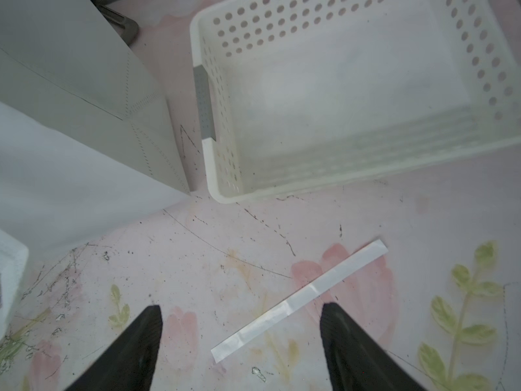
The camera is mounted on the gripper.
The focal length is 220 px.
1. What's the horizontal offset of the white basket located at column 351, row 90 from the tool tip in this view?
About 13.8 cm to the right.
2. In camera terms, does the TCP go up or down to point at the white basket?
I'd say up.
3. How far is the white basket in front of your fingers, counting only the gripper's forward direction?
23.5 cm or so.
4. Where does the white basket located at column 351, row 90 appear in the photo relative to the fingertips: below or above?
In the photo, the white basket located at column 351, row 90 is above the fingertips.
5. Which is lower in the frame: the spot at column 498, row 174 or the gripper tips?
The gripper tips are lower in the frame.
